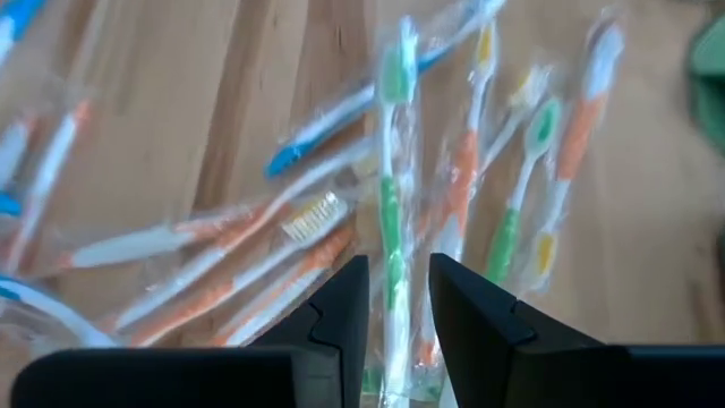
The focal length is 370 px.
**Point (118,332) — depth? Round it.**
6 in

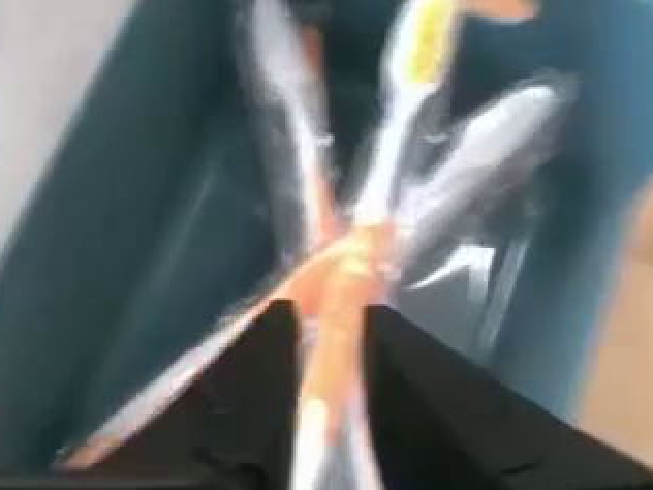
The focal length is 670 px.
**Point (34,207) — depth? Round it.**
6 in

